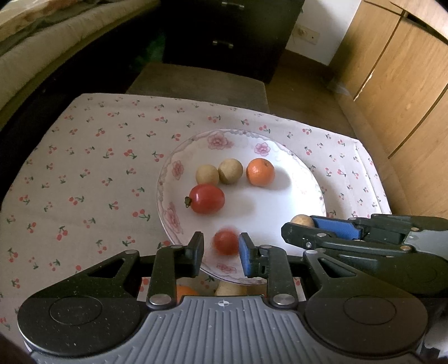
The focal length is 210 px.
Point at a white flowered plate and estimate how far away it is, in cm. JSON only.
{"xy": [257, 211], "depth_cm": 23.5}
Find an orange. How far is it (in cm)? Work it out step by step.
Location: (260, 172)
Edge pixels: (246, 172), (274, 172)
Size in the image = 274 - 246 = 28 px
True size ~ 3.4 cm
Depth = focal length * true size / size in the image = 210 * 3.4 / 28 = 25.5 cm
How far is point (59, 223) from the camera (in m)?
0.175
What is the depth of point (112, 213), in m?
0.201
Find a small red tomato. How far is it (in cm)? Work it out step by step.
Location: (206, 198)
Edge pixels: (190, 191), (221, 208)
Size in the image = sqrt((221 - 190)**2 + (208 - 191)**2) = 35 px
True size ~ 3.5 cm
Depth = focal length * true size / size in the image = 210 * 3.5 / 35 = 21.0 cm
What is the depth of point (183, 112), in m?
0.308
